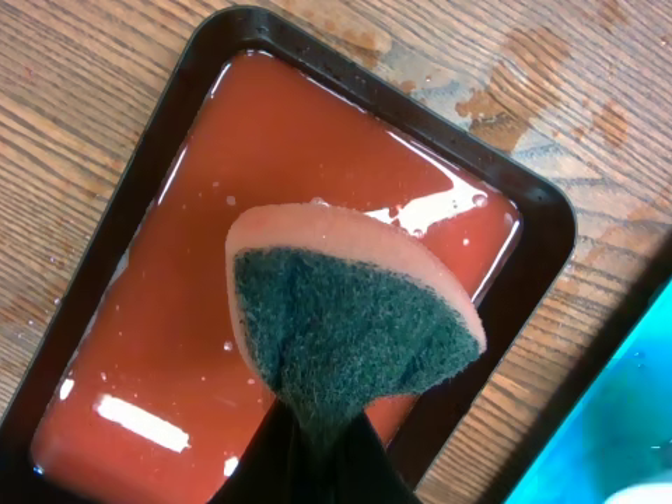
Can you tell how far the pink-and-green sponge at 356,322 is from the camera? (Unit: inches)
3.0
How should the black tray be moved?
Slowly and level, to avoid spills.
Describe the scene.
A gripper holds a pinched sponge with a dark green scouring side over a black tray of reddish liquid. The tray sits on a wood-grained surface with wet spots near it. Part of a bright blue object shows at the lower right.
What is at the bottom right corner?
Part of a bright blue object.
